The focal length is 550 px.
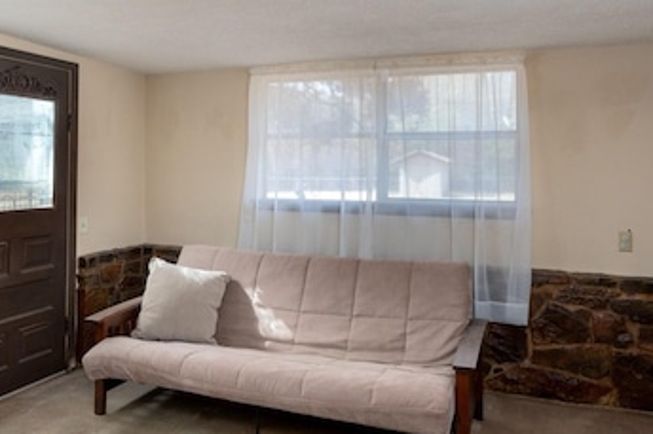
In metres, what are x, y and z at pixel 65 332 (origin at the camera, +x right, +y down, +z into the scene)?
(-1.78, 0.78, 3.72)

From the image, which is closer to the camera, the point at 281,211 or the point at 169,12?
the point at 169,12

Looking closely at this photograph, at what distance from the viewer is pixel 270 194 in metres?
3.98

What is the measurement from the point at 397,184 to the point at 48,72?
240cm

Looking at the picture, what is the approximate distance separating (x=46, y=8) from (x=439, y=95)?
2338 mm

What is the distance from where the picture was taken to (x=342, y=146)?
12.4ft

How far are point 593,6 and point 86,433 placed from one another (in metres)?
3.33

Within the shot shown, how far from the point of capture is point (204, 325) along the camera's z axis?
324 centimetres

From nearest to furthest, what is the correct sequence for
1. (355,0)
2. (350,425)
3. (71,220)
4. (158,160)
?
1. (355,0)
2. (350,425)
3. (71,220)
4. (158,160)

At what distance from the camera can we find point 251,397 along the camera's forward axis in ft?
8.95

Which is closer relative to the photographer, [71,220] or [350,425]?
[350,425]

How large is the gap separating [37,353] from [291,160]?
2.09 metres

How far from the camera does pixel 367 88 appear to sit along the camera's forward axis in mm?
3726

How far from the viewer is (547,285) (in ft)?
11.5

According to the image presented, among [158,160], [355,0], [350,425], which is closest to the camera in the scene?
[355,0]

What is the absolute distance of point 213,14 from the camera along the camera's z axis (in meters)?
2.73

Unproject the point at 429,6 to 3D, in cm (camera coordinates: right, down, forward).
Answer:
(50, -102, 263)

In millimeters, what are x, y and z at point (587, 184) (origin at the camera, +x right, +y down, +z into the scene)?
(1616, -209, 3479)

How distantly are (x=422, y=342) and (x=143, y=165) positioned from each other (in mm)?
2678

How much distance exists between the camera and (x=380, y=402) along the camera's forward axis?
8.23 feet

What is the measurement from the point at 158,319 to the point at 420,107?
2.12 meters

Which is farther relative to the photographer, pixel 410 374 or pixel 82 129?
pixel 82 129

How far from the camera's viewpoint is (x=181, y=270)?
3.42m
